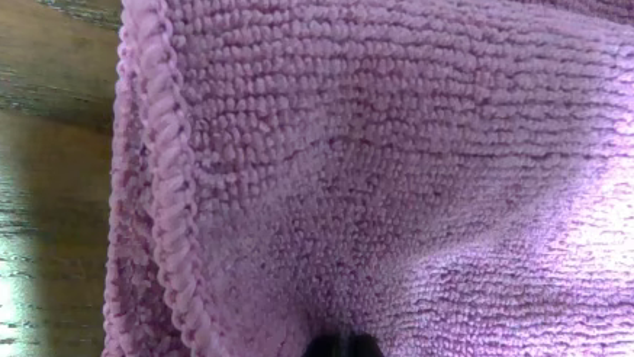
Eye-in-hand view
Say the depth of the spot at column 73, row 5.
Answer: Around 2.8 in.
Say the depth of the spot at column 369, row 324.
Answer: Around 3.6 in.
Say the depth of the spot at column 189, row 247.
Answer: Around 2.9 in.
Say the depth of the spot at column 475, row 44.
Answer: Around 3.2 in.
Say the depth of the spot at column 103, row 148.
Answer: Around 3.0 in.
